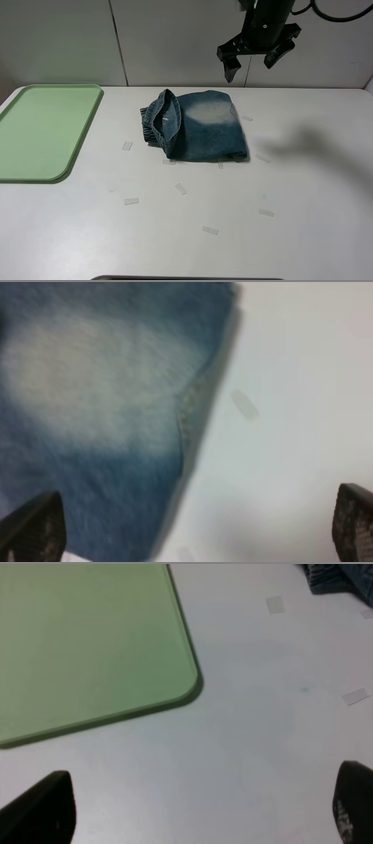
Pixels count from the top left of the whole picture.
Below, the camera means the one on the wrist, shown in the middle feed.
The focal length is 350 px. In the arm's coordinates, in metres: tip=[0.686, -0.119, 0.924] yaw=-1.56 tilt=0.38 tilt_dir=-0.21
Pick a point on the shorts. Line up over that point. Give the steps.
Shorts: at (99, 428)
Spot straight below the gripper: (167, 456)
Error right in the image ~ -0.049 m
Error up in the image ~ 0.022 m
Image right, in the arm's axes = (cos(yaw), sin(yaw)) = (cos(-1.56), sin(-1.56)) = (0.011, -1.000)
Image up, in the arm's axes = (-sin(yaw), cos(yaw)) = (1.000, 0.011)
Move = error right * image right + error up * image up = -0.049 * (0.011, -1.000) + 0.022 * (1.000, 0.011) = (0.021, 0.049) m
New position = tip + move = (0.686, -0.119) + (0.021, 0.049) = (0.707, -0.070) m
Distance to move = sqrt(0.021**2 + 0.049**2) = 0.053 m
Lined up before moving (within 0.02 m)? 0.053 >= 0.02, so no
